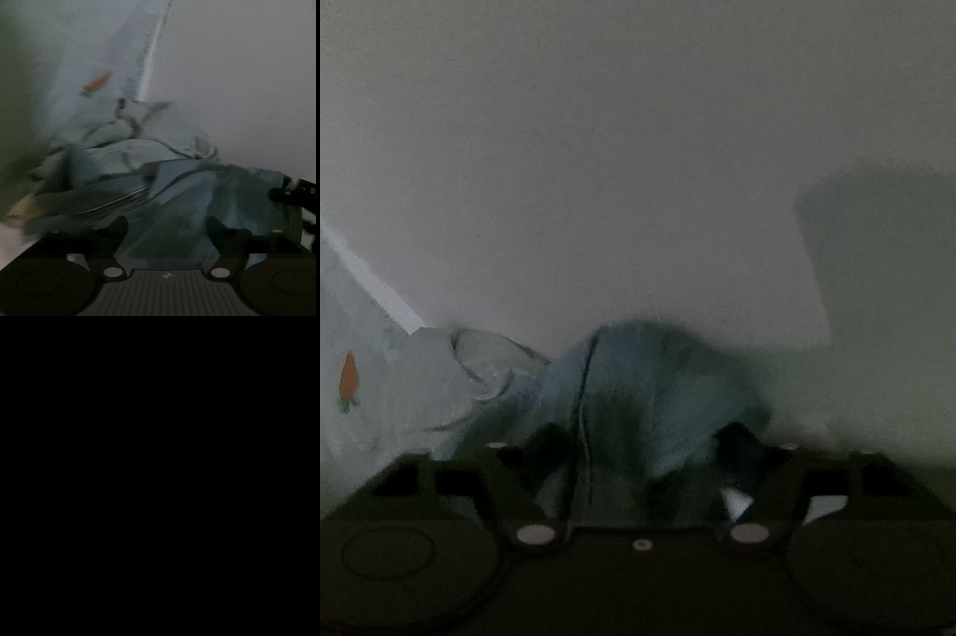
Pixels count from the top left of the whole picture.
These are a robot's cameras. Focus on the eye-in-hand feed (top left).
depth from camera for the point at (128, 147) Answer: 0.261 meters
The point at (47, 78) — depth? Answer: 0.214 meters
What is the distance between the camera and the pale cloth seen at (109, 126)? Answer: 0.288 meters
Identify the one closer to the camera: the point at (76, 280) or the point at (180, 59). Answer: the point at (76, 280)
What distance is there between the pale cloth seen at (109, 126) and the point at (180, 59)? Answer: 0.177 meters
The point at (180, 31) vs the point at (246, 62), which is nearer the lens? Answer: the point at (246, 62)
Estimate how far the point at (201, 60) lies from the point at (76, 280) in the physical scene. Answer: 0.328 meters
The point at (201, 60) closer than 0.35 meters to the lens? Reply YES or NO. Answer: YES
